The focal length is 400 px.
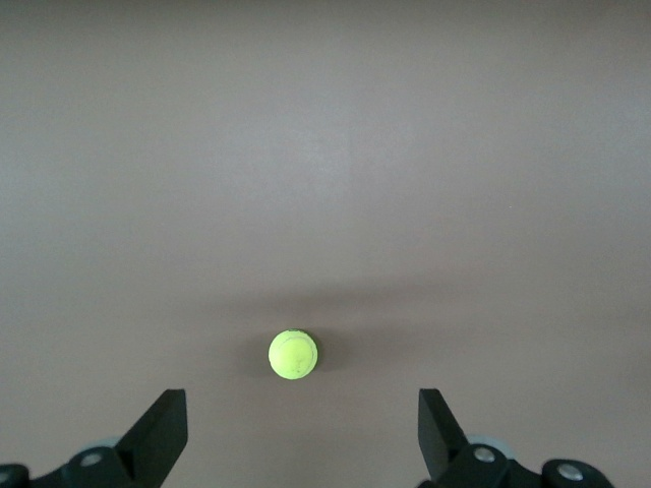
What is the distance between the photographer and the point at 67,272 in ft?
1.819

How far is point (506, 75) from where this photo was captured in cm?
52.8

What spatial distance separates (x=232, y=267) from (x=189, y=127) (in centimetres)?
20.1

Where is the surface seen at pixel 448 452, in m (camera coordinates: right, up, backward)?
(0.035, -0.060, -0.114)

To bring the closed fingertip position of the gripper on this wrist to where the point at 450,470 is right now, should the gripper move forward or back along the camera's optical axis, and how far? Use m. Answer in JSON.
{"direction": "back", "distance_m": 0.061}

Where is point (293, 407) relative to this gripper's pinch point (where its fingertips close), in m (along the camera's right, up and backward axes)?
(-0.042, -0.173, -0.419)

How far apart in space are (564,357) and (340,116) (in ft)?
1.572

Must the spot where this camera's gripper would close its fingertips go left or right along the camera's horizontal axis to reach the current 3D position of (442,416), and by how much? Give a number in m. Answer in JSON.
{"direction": "right", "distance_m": 0.048}

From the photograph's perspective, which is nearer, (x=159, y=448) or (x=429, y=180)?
(x=159, y=448)

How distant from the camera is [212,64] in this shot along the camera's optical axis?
1.718ft

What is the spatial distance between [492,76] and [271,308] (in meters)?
0.442

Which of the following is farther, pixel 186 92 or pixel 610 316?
pixel 610 316

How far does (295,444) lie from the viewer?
587mm

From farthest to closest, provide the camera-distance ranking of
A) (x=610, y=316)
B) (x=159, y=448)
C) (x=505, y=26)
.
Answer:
(x=610, y=316) > (x=505, y=26) > (x=159, y=448)

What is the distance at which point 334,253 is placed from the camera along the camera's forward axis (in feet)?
1.842

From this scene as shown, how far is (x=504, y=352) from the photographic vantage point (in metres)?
0.578

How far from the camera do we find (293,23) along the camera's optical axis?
20.39 inches

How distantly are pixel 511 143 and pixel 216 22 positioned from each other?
1.409 ft

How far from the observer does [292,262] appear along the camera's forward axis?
562 millimetres

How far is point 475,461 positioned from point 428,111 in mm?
505

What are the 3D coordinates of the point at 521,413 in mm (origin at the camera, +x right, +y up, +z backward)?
(289, -248, -588)

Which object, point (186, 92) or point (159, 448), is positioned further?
point (186, 92)

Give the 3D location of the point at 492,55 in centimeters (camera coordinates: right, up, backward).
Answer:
(22.0, 25.9, -52.5)

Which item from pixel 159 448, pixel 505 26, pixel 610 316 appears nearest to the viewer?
pixel 159 448

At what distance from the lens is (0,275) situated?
1.813 feet

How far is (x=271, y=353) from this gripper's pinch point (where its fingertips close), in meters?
0.386

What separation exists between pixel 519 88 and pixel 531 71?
0.090ft
